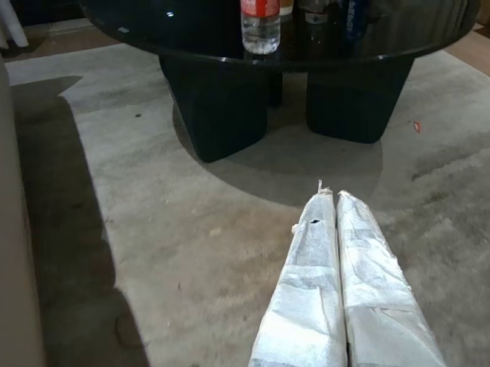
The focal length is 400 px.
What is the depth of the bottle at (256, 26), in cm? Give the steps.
True span ≈ 6.3 cm
Endpoints: (242, 27), (279, 26)
Span in the image = √((279 - 242)² + (27 - 26)²) = 37 px
Distance from the camera = focal length × true span / span in the image = 400 × 6.3 / 37 = 68.1 cm
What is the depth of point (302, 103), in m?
1.393
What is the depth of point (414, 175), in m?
1.153
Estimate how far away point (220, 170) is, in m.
1.137
